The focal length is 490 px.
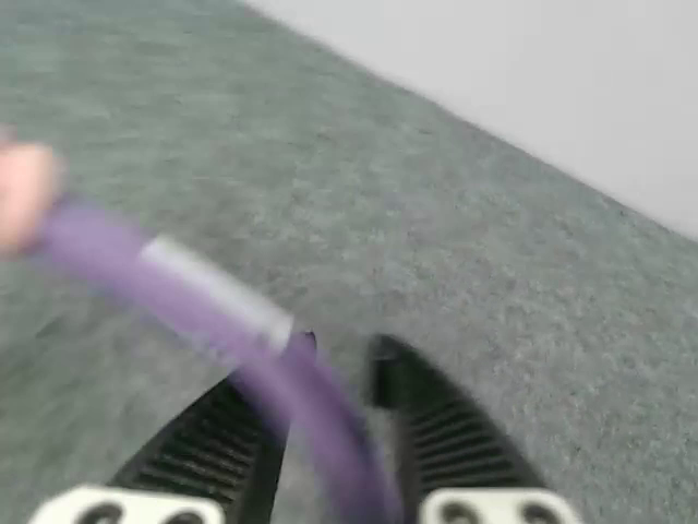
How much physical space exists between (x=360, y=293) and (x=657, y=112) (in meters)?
0.319

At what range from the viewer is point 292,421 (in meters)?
0.098

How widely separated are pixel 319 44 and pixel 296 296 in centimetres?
22.9

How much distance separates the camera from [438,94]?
0.433 metres

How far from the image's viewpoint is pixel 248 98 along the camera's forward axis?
342 millimetres

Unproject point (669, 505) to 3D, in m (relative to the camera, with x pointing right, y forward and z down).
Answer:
(0.202, 0.319, 0.159)

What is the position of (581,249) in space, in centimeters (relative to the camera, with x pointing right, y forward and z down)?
(18.4, 40.7, -1.1)

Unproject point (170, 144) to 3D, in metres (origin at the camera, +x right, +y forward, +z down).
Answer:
(-0.115, 0.300, -0.072)

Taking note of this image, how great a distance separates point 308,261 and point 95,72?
176 millimetres

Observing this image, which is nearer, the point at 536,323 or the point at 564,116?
the point at 536,323

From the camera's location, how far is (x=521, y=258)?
1.228ft

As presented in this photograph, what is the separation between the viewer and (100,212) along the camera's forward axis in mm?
264

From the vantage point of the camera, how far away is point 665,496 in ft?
1.056

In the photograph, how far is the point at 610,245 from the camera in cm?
42.5

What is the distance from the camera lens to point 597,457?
31.4cm

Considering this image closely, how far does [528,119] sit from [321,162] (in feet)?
0.706

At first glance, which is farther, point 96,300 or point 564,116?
point 564,116

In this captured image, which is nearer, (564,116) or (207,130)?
(207,130)

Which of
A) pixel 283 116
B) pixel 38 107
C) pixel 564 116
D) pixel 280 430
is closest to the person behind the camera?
pixel 280 430

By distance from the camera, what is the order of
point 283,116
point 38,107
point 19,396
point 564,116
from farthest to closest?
point 564,116 > point 283,116 > point 38,107 > point 19,396

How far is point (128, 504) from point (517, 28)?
41.1cm

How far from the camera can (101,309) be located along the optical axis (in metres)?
0.241
